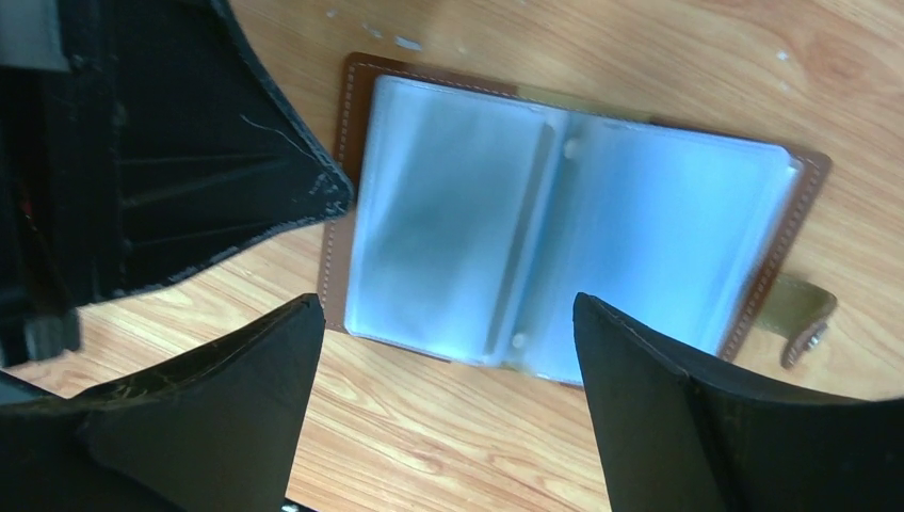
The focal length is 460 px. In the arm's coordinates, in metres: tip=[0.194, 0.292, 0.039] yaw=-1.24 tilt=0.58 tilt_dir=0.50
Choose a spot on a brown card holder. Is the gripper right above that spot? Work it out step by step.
Brown card holder: pixel (789, 306)
Spot straight below the gripper: (436, 290)
Error right in the image: about 0.127 m
Error up in the image: about -0.007 m
Image right, in the arm's axes = (cos(yaw), sin(yaw)) = (cos(-1.24), sin(-1.24)) = (0.325, -0.946)
Image up, in the arm's axes = (-sin(yaw), cos(yaw)) = (0.946, 0.325)
Move = error right * image right + error up * image up = 0.127 * (0.325, -0.946) + (-0.007) * (0.946, 0.325) = (0.035, -0.122) m
Goal = tip + move = (0.194, 0.292) + (0.035, -0.122) = (0.229, 0.170) m
Distance to move = sqrt(0.035^2 + (-0.122)^2) = 0.127 m
Lined up (within 0.02 m)? 0.127 >= 0.02, so no
